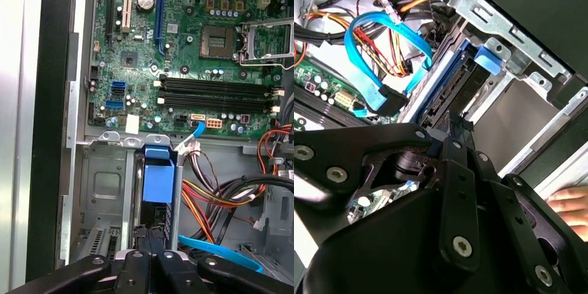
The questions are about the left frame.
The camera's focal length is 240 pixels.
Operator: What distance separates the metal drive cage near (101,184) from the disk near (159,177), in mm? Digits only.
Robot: 172
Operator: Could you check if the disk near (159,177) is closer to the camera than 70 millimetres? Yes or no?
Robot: No
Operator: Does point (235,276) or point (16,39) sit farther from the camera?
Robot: point (16,39)
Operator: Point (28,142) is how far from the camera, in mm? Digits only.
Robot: 326
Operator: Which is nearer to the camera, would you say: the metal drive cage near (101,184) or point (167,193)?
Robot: point (167,193)
